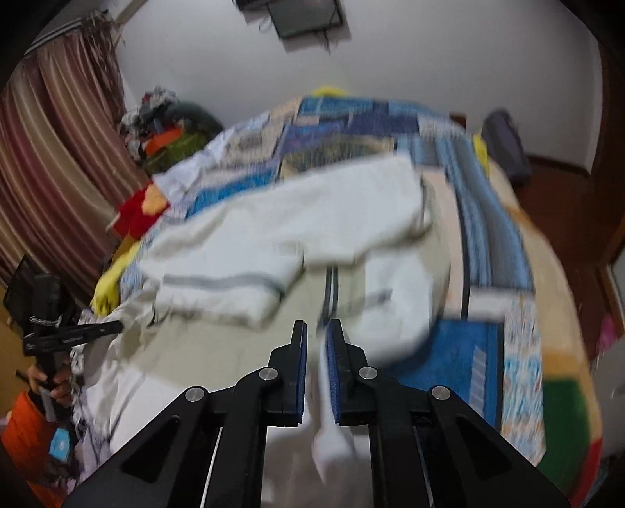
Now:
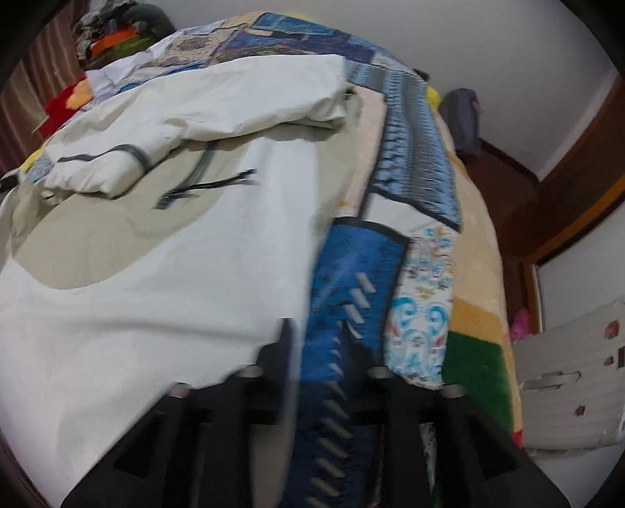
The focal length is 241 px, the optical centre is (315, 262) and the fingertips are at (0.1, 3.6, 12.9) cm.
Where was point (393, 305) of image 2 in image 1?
[503, 368]
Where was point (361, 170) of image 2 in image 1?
[455, 265]
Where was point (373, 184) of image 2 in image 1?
[467, 278]
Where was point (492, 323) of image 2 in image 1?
[571, 357]
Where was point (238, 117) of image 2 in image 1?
[349, 241]
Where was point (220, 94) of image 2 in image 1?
[317, 215]
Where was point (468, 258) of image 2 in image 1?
[545, 310]
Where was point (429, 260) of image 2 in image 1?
[519, 324]
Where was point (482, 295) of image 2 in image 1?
[559, 337]
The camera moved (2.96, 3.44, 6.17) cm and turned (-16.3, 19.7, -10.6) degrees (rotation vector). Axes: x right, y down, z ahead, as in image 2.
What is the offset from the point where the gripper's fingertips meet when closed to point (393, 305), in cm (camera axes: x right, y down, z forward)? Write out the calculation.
Match in image 1: (503, 368)
Lens distortion: too large to triangulate
Estimated depth ≈ 13.6 cm
Right of the camera ≈ 4.6 cm
Down from the camera ≈ 2.5 cm
Offset = (right, down, depth) - fingertips = (4.6, 2.5, 13.6) - (0.1, 3.6, 12.9) = (4.5, -1.1, 0.7) cm
Is that point where the fingertips would close? maybe
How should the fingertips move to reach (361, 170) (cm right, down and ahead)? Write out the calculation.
Match in image 1: (455, 265)
Lens distortion: too large to triangulate
Estimated depth ≈ 18.6 cm
Right of the camera ≈ 3.8 cm
Down from the camera ≈ -7.7 cm
Offset = (right, down, depth) - fingertips = (3.8, -7.7, 18.6) - (0.1, 3.6, 12.9) = (3.7, -11.3, 5.7) cm
Is that point where the fingertips would close? no
